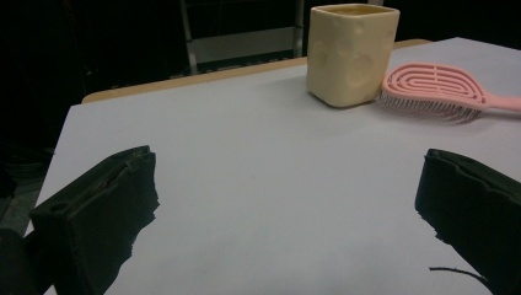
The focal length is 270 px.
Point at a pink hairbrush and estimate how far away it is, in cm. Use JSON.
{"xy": [425, 89], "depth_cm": 30.9}
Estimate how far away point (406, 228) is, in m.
0.191
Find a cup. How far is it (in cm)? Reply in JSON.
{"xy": [352, 27], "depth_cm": 28.3}
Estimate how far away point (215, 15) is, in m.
1.694
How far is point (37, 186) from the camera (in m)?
1.216
